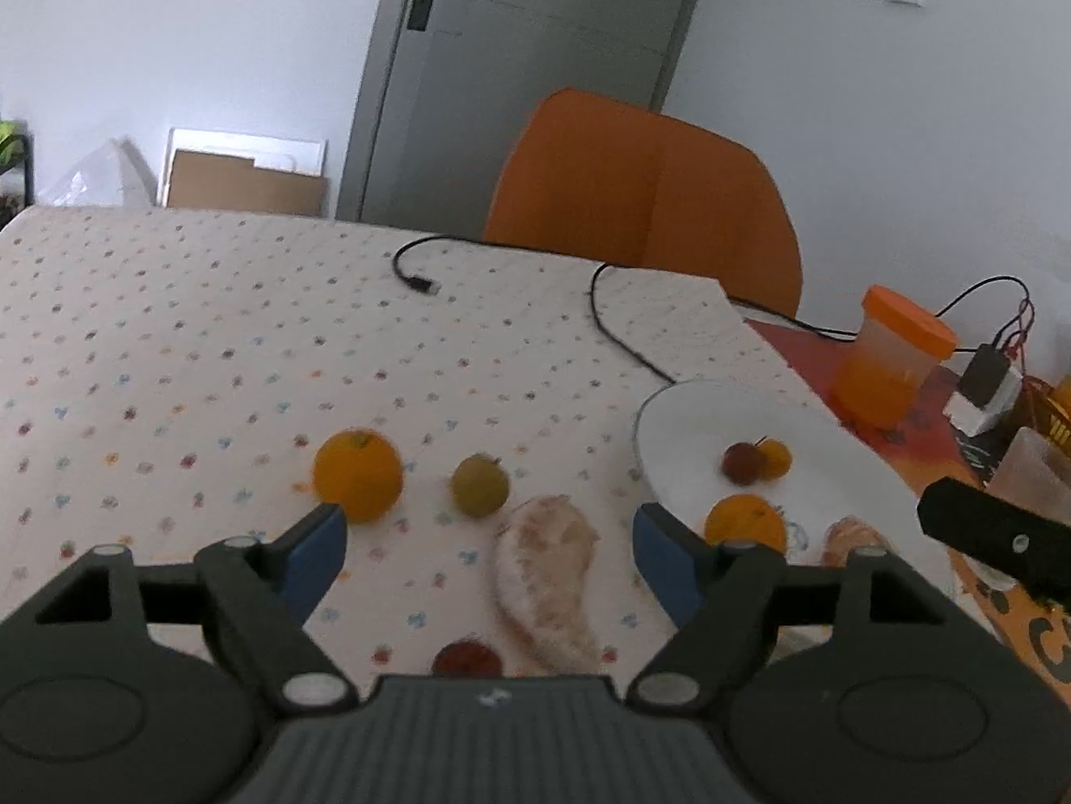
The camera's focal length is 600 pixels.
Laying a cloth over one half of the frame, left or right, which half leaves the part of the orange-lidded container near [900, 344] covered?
right
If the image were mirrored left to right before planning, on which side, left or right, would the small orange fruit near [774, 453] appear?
left
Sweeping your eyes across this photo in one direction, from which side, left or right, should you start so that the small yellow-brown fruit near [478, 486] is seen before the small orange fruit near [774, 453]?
left
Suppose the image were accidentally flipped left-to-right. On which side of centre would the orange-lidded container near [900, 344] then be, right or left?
left
